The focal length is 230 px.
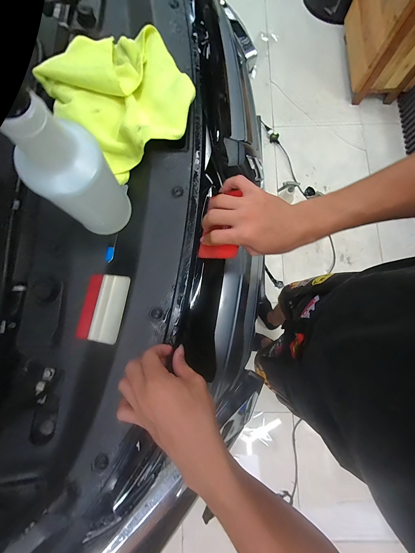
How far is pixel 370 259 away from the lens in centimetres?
135.5

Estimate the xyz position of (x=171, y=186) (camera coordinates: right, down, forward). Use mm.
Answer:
(-60, -151, 389)

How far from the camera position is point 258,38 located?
175.3cm

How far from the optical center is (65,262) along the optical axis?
0.391 metres

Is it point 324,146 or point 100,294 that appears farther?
point 324,146

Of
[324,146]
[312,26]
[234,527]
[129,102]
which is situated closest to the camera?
[234,527]

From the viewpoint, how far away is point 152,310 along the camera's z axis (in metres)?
0.349

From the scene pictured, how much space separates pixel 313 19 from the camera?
70.97 inches

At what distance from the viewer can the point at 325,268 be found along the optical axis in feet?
4.377

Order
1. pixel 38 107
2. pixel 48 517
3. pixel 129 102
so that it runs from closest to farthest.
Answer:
pixel 38 107
pixel 48 517
pixel 129 102

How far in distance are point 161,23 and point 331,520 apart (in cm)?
192.3

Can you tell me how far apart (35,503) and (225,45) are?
866 mm

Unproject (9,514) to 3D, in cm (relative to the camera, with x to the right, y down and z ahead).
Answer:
(-24.1, 29.0, 28.1)

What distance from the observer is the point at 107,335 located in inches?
13.40

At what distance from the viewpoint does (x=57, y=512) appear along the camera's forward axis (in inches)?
11.13

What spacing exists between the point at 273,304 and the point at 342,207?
1134 millimetres

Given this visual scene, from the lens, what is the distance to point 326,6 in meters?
1.703

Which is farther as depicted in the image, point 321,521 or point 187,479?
point 321,521

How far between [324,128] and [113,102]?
165.6cm

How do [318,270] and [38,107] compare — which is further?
[318,270]

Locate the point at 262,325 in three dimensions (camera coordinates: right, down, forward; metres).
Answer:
(0.328, 0.288, 1.367)

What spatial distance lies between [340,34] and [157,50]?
208.1 cm

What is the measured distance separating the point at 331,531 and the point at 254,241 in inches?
61.88
